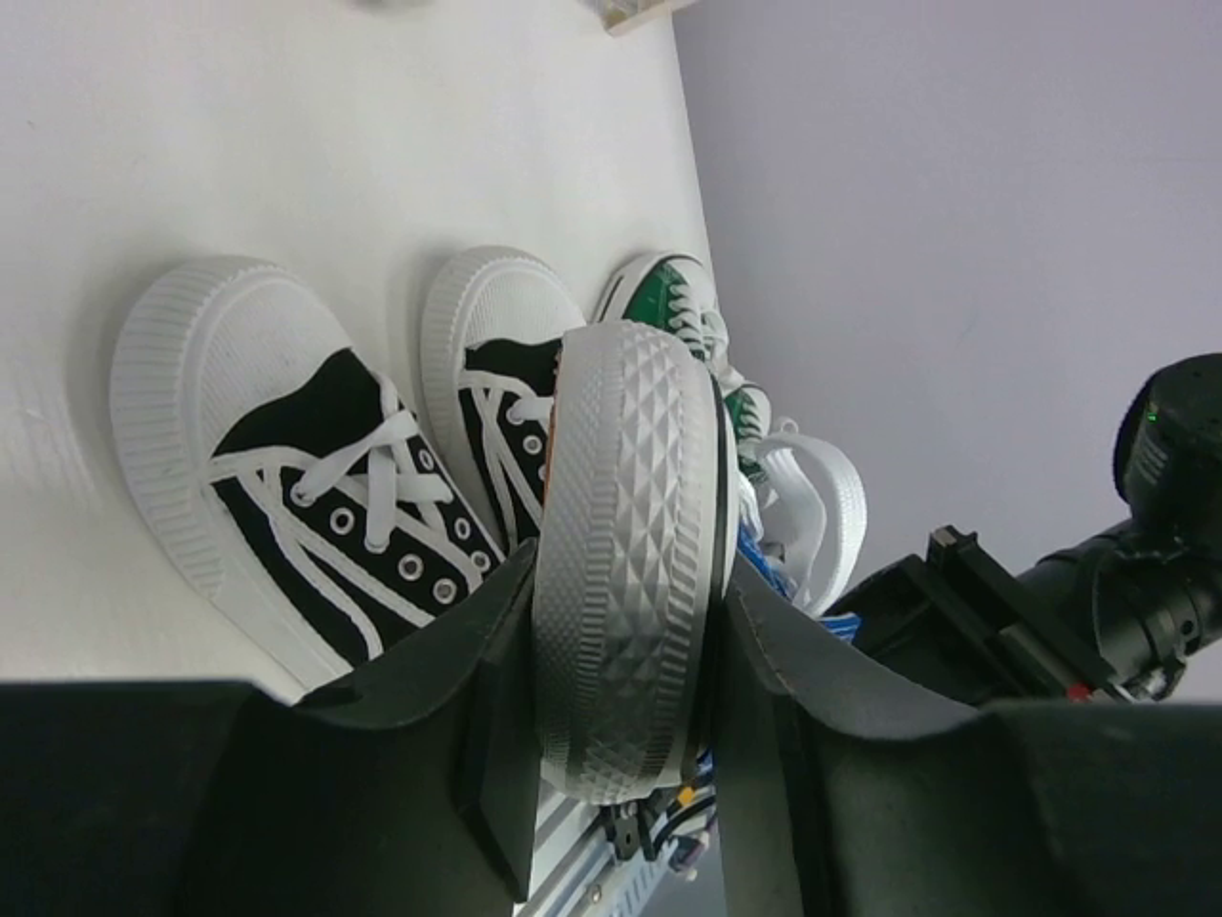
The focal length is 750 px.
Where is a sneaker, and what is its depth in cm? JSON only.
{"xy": [287, 482], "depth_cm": 25.3}
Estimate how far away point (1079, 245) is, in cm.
61.7
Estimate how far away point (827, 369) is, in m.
0.744
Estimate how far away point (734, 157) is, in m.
0.733
